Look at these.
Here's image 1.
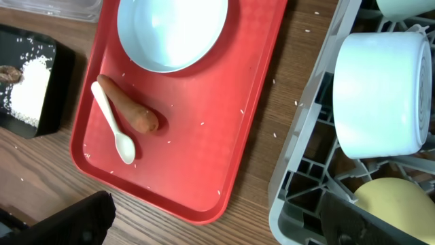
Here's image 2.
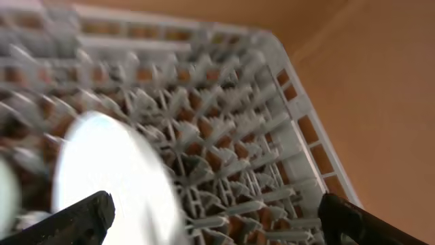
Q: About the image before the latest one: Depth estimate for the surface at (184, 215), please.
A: 0.327 m
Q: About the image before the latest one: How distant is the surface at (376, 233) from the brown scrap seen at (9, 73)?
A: 0.591 m
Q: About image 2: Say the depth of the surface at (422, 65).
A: 0.362 m
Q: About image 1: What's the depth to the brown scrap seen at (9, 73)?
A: 0.427 m
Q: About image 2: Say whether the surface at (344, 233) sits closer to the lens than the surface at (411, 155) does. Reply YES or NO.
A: YES
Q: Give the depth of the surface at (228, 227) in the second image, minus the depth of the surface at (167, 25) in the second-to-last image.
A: -0.049 m
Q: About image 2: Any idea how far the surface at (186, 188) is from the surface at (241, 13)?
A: 0.297 m
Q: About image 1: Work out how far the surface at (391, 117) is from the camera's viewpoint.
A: 0.156 m
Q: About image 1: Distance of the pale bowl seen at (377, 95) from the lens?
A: 0.158 m
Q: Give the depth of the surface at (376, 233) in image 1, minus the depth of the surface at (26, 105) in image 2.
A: -0.184 m
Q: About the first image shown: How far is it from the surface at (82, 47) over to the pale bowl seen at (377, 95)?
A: 0.457 m
